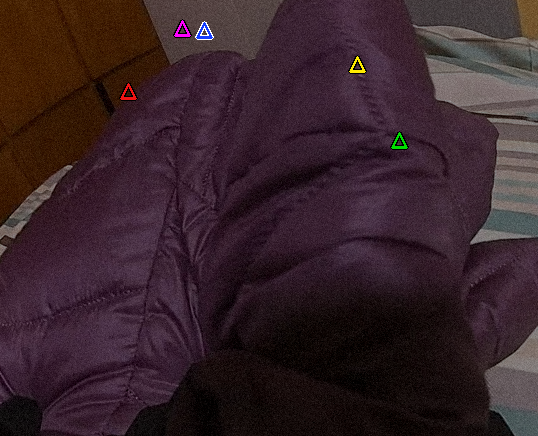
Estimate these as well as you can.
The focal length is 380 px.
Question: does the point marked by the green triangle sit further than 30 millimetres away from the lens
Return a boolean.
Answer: true

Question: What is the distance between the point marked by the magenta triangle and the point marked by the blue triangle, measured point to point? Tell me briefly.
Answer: About 118 millimetres.

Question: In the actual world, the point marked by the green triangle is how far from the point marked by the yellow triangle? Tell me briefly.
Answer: Estimated: 22 millimetres.

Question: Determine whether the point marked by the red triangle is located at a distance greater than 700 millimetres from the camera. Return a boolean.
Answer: true

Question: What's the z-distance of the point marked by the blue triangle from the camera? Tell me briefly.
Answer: Estimated at 1380 millimetres.

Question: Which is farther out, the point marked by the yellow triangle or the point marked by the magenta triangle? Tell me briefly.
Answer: The point marked by the magenta triangle sits farther back.

